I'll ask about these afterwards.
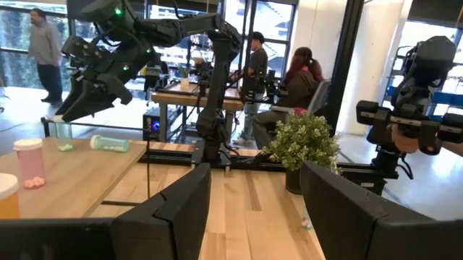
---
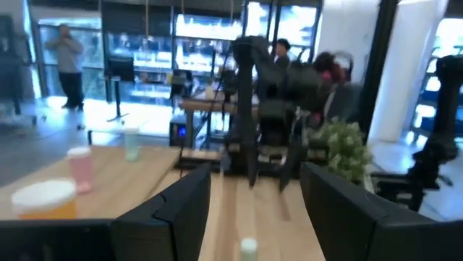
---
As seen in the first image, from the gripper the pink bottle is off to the left.
